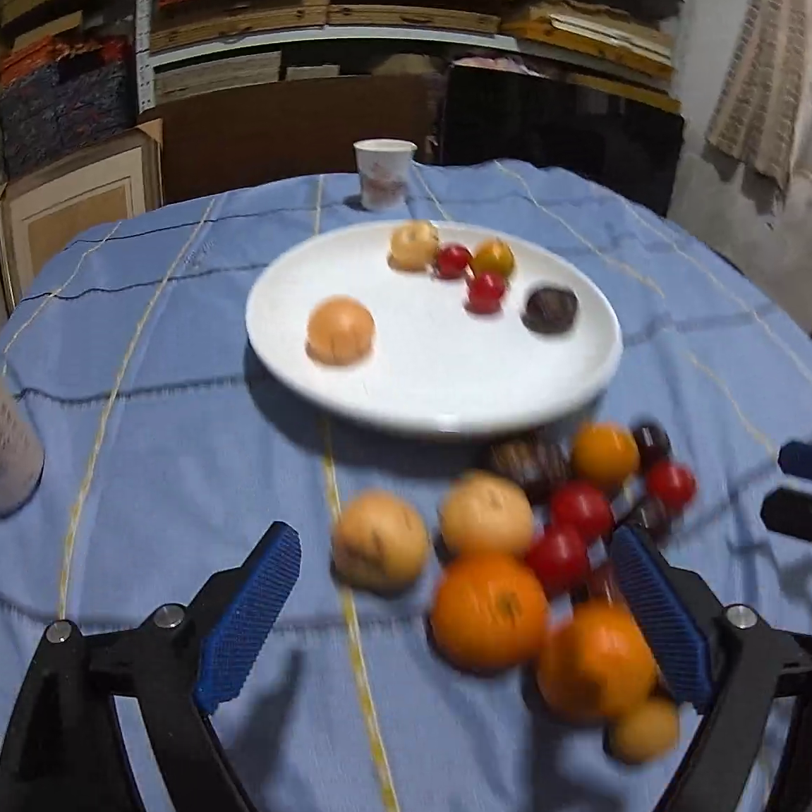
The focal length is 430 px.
How far should the jaws open to grab the pale yellow round fruit seen at (380,538)?
Answer: Somewhere near 0.039 metres.
